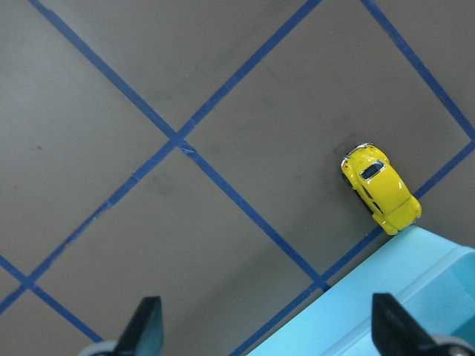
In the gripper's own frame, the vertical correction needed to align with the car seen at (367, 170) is 5 cm up.
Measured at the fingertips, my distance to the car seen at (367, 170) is 24 cm.
